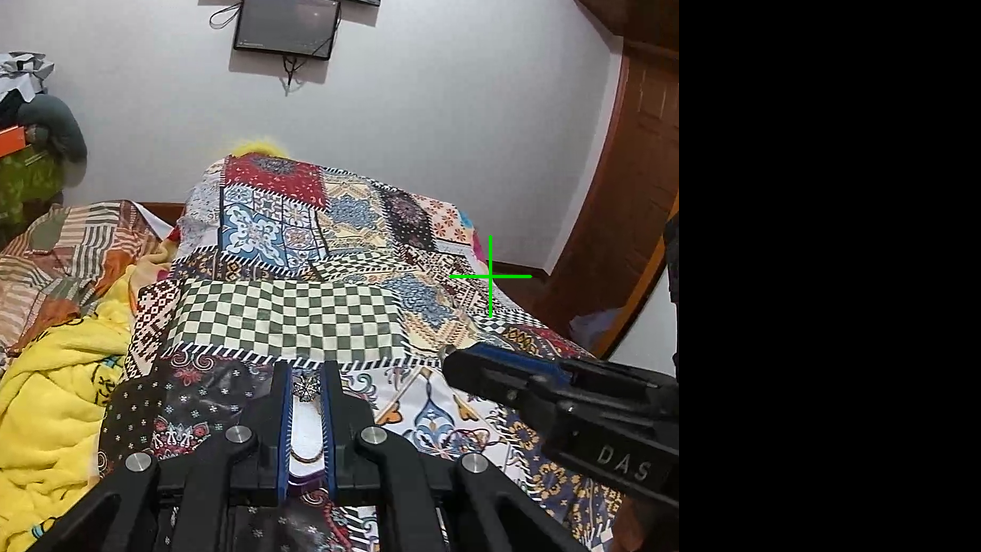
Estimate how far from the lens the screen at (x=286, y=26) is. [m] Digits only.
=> 1.008
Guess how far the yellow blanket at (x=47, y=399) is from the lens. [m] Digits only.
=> 0.225
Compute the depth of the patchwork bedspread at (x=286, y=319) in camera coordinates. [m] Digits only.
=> 0.351
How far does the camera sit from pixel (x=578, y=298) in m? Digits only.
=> 1.743
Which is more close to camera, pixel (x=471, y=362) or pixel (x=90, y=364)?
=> pixel (x=471, y=362)
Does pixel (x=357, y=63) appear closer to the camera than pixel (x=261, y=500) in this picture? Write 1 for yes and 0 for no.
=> 0
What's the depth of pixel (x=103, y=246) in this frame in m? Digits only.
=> 0.696
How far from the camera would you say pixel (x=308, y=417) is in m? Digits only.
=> 0.245
